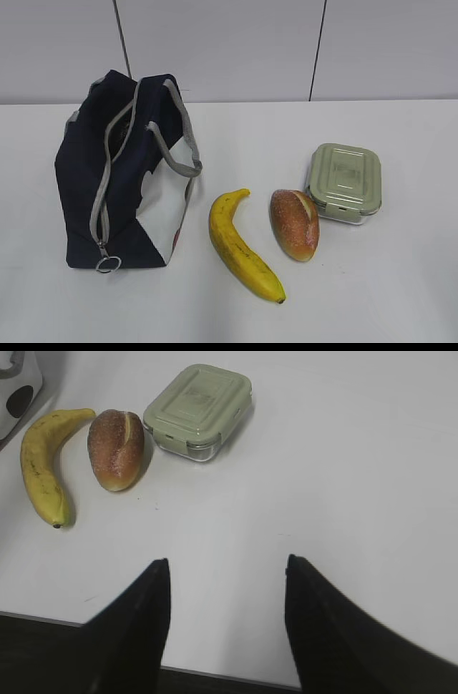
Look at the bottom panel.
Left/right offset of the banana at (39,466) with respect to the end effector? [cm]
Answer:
left 21.1 centimeters
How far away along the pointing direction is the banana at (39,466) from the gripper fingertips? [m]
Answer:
0.300 meters
